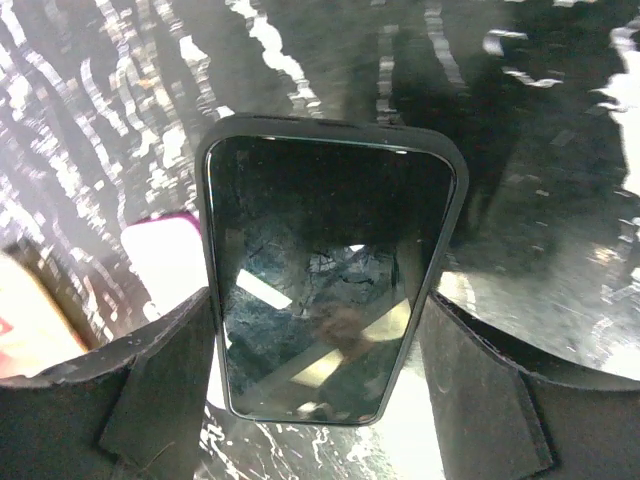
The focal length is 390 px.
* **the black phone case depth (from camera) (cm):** 11.9
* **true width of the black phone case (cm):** 7.4
